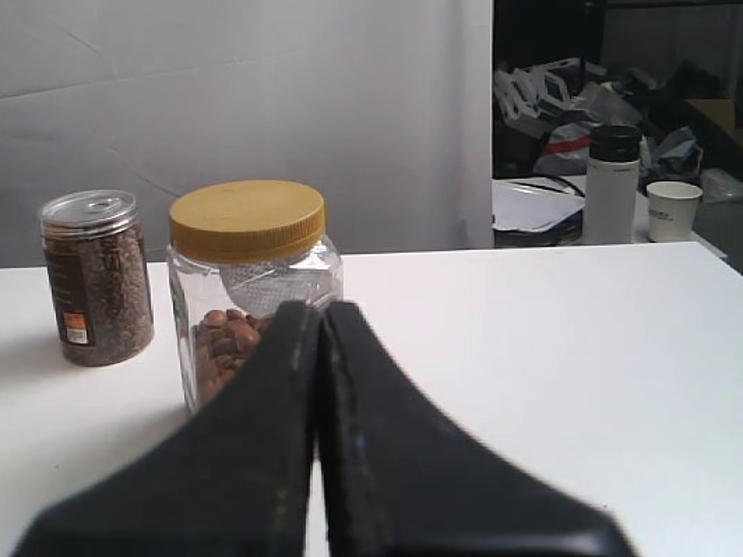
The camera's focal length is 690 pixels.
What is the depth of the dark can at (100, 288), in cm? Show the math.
Actual span ≈ 13.8 cm
Endpoints: (84, 191), (114, 363)
Span in the image = √((114 - 84)² + (363 - 191)²) = 175 px
Depth = focal length · actual span / span in the image = 690 · 13.8 / 175 = 54.4 cm
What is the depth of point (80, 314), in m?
0.526
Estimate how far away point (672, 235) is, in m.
1.136
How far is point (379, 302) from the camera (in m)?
0.618
